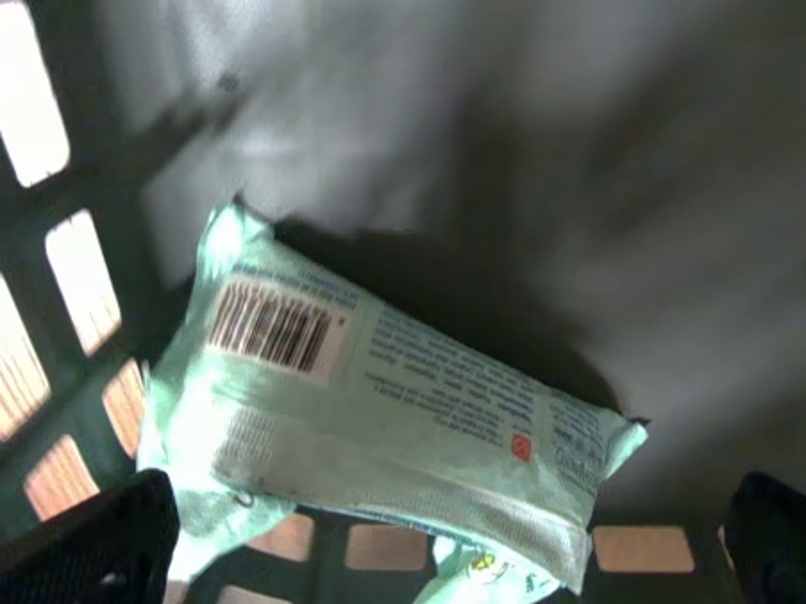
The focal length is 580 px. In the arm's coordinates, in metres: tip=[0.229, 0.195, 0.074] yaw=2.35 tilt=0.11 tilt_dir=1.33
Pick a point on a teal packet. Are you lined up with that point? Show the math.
Teal packet: pixel (326, 408)
Where the gripper would land: (435, 375)
Error right in the picture ≈ -0.023 m
Error up in the picture ≈ 0.000 m
Picture right, in the arm's axes = (cos(yaw), sin(yaw)) = (cos(2.35), sin(2.35)) = (-0.703, 0.711)
Picture up, in the arm's axes = (-sin(yaw), cos(yaw)) = (-0.711, -0.703)
Move = error right × picture right + error up × picture up = -0.023 × (-0.703, 0.711) + 0.000 × (-0.711, -0.703) = (0.016, -0.016) m
New position = tip + move = (0.229, 0.195) + (0.016, -0.016) = (0.245, 0.179) m
Length of the move = √(0.016² + (-0.016)²) = 0.023 m
Lined up (within 0.02 m)? 0.023 ≥ 0.02, so no
